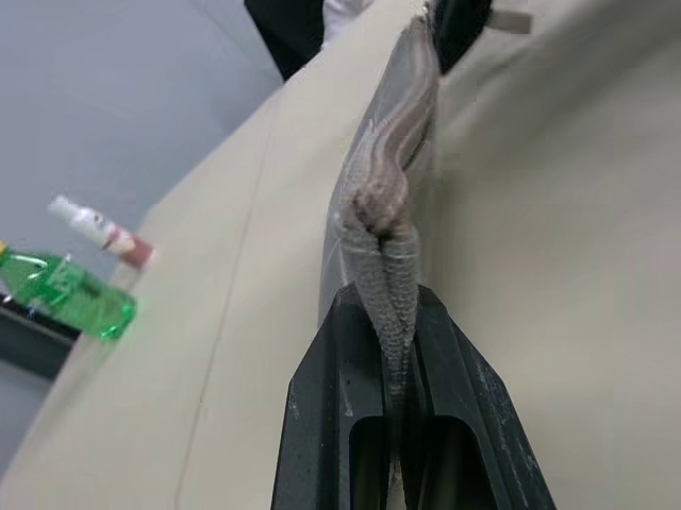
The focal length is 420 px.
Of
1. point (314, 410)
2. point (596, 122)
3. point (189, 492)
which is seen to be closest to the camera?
point (314, 410)

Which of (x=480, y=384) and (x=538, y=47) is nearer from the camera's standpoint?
(x=480, y=384)

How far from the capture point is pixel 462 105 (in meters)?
0.269

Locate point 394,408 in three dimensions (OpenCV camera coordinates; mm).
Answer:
(8, 24, 66)

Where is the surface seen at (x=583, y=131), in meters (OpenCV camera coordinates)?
(0.108, -0.056, 0.186)

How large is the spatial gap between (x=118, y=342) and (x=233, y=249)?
22.0 cm

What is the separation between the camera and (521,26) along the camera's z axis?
0.856ft

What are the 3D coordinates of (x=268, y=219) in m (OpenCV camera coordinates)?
(-0.068, -0.036, 0.398)

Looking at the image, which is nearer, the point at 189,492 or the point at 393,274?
the point at 393,274

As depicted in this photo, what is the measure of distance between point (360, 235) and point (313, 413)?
0.028 m

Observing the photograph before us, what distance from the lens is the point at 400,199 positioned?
67mm

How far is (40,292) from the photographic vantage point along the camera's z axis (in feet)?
1.548

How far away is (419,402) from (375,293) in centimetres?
1.8

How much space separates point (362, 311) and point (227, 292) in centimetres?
31.4

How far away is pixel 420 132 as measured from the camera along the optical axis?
0.087 m

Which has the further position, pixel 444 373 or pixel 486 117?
pixel 486 117

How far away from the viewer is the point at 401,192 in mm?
68

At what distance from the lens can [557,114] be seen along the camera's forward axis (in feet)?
0.671

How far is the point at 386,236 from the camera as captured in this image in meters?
0.067

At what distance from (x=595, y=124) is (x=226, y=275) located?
0.309 m

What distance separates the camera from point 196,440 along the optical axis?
0.879ft

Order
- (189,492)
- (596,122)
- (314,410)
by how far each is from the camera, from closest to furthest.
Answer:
(314,410) < (596,122) < (189,492)

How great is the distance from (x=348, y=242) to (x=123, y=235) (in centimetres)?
63.0
